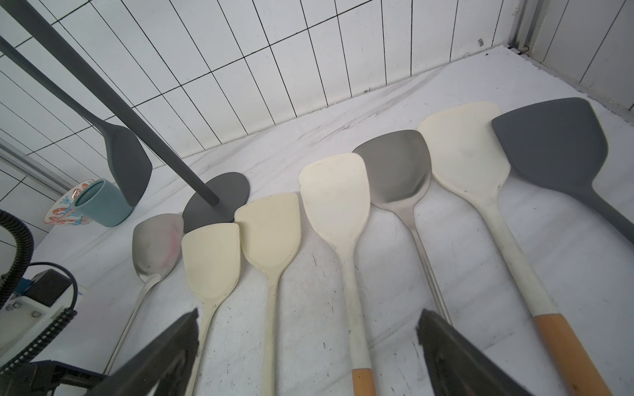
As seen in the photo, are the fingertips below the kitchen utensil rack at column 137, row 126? yes
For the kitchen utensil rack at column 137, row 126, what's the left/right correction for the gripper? left: 22.3 cm
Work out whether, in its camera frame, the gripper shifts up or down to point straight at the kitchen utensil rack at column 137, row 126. up
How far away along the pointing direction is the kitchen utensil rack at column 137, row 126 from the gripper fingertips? ~23.1 cm
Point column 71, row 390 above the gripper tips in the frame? no
